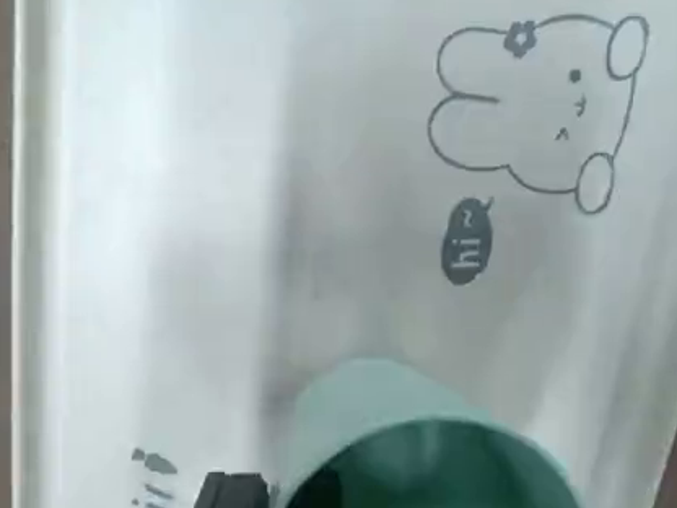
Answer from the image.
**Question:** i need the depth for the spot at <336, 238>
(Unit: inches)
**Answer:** The spot at <336, 238> has a depth from the camera of 8 inches.

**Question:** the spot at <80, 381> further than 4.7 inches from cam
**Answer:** Yes

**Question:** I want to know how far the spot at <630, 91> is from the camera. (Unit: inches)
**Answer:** The spot at <630, 91> sits 8 inches from the camera.

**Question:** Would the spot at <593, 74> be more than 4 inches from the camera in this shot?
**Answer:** Yes

